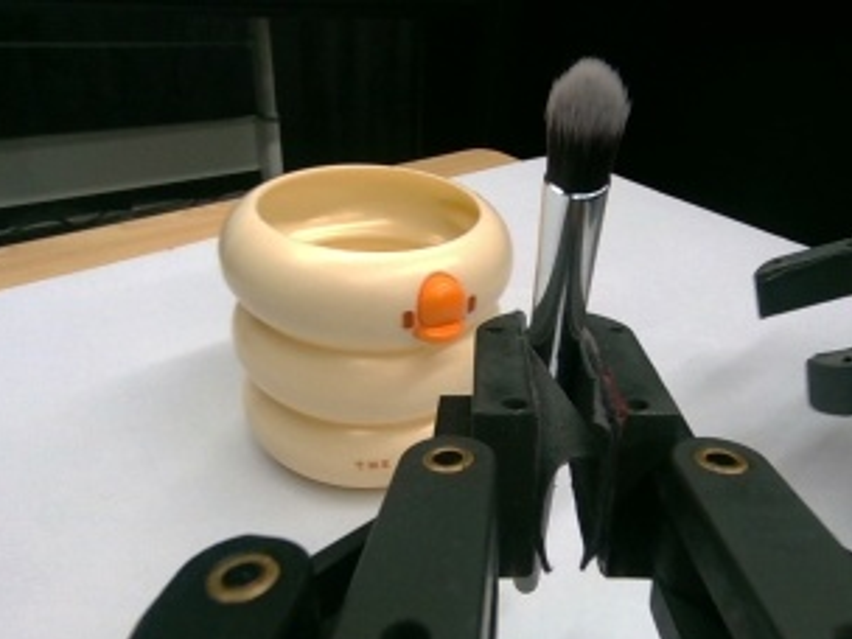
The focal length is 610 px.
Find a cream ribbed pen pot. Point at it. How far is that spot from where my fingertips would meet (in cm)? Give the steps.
Where the fingertips would meet: at (539, 377), depth ≈ 11.4 cm
Cream ribbed pen pot: at (365, 329), depth ≈ 18.6 cm
Ahead = object depth - fingertip depth = 18.6 - 11.4 = 7.2 cm
Right of the fingertips ≈ -4.7 cm
Down from the fingertips ≈ -1.0 cm
Straight-line distance = sqrt(ahead^2 + right^2 + down^2) = sqrt(7.2^2 + (-4.7)^2 + (-1.0)^2) = 8.7 cm
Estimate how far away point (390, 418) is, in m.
0.210
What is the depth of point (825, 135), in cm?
87.5
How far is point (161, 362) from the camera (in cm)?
28.6
